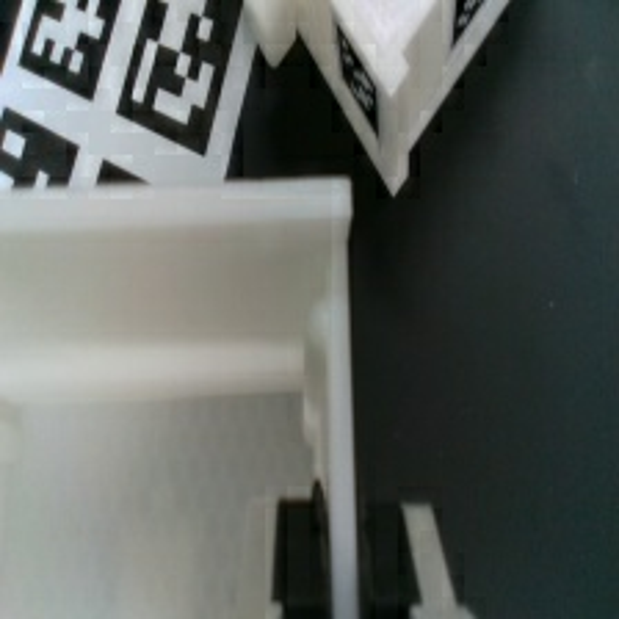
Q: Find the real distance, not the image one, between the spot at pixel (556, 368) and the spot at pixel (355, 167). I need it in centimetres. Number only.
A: 8.3
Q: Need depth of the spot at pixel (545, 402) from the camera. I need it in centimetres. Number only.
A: 14.7
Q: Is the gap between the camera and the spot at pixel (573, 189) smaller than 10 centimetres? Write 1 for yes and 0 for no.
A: 0
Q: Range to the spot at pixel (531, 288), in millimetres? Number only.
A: 154
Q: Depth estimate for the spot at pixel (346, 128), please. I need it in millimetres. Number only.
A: 178
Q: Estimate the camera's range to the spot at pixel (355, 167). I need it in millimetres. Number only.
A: 175
